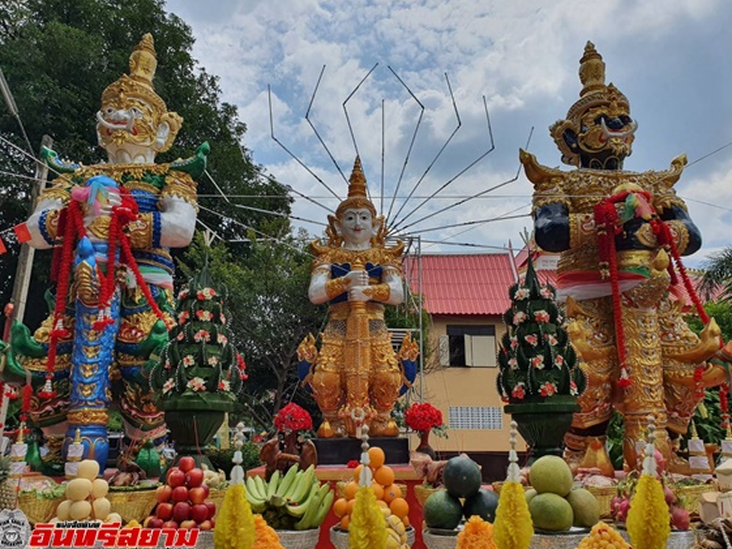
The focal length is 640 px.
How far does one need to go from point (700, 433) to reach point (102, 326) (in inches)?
341

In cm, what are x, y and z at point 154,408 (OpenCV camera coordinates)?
(-204, 130, 620)

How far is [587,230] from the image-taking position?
5.78m

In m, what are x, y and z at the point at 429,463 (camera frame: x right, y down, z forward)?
(0.48, 1.41, 4.74)

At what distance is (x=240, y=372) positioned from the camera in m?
5.62

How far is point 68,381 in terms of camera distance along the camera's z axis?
618 centimetres

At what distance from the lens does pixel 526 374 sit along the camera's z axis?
4875 mm

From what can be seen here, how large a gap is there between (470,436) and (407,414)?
8.76 metres

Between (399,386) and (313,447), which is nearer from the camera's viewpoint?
(313,447)

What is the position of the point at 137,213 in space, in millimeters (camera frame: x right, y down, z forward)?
(-2244, -603, 6307)

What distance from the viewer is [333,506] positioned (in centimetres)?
388

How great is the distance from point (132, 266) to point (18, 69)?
9.93 m

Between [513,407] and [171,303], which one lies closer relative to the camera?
[513,407]

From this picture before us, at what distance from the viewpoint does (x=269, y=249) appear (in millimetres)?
14937

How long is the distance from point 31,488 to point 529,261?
13.6 ft

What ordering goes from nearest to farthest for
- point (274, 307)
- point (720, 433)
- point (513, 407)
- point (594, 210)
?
1. point (513, 407)
2. point (594, 210)
3. point (720, 433)
4. point (274, 307)

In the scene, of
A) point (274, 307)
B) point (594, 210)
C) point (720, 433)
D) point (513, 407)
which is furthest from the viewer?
point (274, 307)

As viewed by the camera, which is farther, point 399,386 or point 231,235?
point 231,235

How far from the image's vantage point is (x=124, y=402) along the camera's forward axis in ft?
20.4

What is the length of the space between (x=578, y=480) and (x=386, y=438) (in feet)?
5.83

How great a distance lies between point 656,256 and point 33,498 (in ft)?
17.3

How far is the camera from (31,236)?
651cm

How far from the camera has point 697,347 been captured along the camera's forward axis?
5.59 metres
